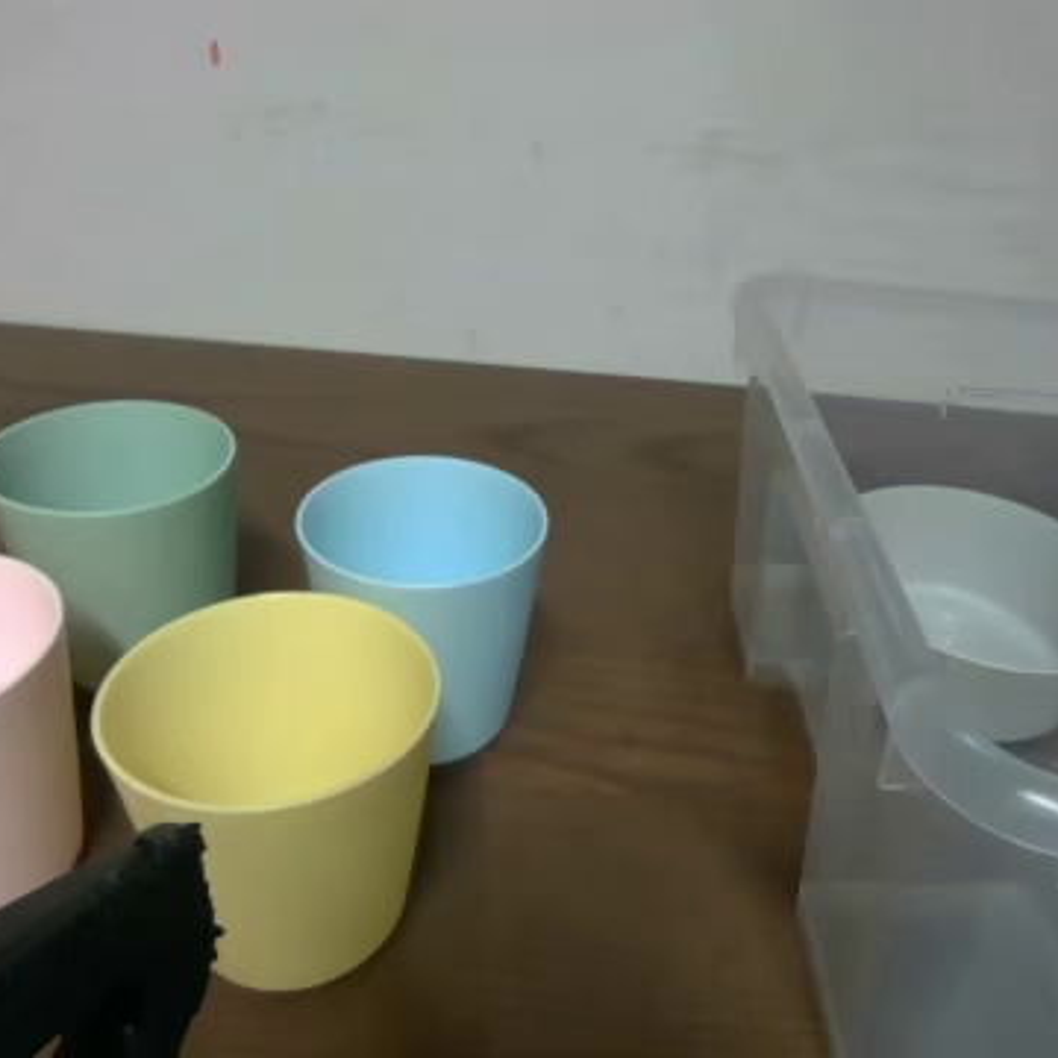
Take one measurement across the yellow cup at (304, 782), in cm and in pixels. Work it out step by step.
Actual size: about 10.0 cm
Endpoints: (216, 607), (382, 938)
Size in the image = sqrt((382 - 216)^2 + (938 - 607)^2) = 370 px
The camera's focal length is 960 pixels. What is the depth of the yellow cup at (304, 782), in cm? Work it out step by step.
Distance from the camera = focal length * actual size / size in the image = 960 * 10.0 / 370 = 25.9 cm
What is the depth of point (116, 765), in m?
0.21
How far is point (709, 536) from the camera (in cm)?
46.8
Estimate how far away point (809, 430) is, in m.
0.27
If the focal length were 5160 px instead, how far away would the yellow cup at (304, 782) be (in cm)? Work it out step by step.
Distance from the camera = focal length * actual size / size in the image = 5160 * 10.0 / 370 = 139.5 cm
